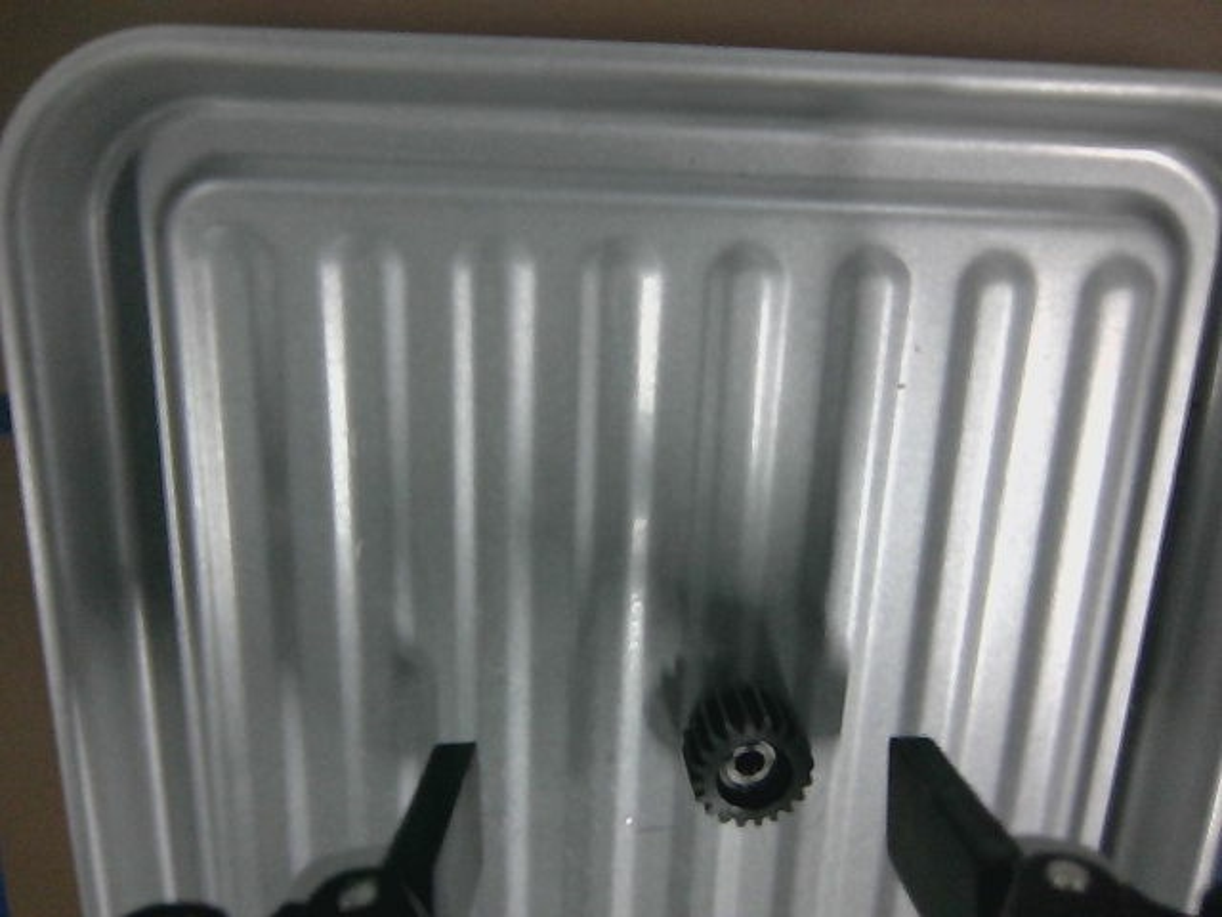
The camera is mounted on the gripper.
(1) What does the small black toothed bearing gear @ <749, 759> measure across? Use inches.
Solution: 0.8in
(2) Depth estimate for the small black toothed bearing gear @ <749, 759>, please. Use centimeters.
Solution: 15.5cm
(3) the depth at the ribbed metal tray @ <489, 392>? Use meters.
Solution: 0.145m
